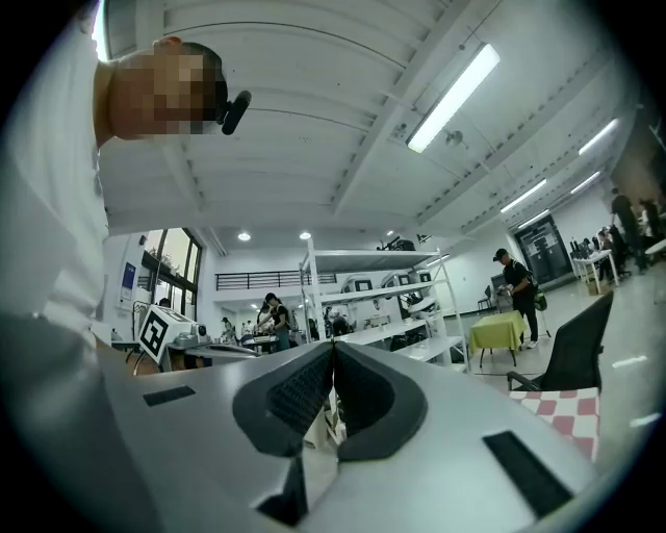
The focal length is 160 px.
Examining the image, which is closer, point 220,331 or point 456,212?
point 456,212

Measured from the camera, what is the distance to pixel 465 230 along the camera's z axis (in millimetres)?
3722

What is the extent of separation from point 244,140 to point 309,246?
4.179ft

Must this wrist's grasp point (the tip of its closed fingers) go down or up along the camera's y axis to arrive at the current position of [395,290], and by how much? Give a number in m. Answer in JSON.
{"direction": "down", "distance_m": 0.213}

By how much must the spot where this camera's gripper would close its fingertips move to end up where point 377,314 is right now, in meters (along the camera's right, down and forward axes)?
(1.452, 1.605, 5.015)

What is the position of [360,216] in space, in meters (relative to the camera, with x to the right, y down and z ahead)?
(0.441, -0.848, 2.588)

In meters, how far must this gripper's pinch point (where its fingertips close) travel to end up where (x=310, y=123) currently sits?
1.78

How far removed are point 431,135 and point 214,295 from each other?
28.049ft

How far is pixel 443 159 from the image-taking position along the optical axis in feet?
5.60

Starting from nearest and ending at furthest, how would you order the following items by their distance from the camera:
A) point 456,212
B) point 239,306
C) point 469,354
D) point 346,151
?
1. point 346,151
2. point 469,354
3. point 456,212
4. point 239,306

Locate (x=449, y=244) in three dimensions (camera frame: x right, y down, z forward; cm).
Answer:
(413.9, -79.2, 495.7)

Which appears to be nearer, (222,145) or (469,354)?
(222,145)

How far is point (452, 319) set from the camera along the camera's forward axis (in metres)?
4.99

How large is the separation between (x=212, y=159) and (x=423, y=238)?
629.3 cm

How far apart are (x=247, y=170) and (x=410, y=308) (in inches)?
102.50

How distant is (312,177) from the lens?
1.84 meters

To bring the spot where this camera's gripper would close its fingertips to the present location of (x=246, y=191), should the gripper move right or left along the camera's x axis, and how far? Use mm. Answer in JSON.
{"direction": "left", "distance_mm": 1153}

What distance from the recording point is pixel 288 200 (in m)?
2.14

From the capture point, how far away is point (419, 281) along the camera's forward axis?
208.5 centimetres

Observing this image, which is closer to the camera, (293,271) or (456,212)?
(456,212)

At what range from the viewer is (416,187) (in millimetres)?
2258

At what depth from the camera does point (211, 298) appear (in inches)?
230.57

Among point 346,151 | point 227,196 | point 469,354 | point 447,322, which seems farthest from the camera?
point 447,322

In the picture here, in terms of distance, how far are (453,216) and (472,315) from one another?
3701 millimetres

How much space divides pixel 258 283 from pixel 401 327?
7012 millimetres

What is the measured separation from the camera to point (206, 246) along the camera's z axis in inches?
223.87

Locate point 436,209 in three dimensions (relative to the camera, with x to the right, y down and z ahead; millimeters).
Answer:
(1978, -1092, 2659)
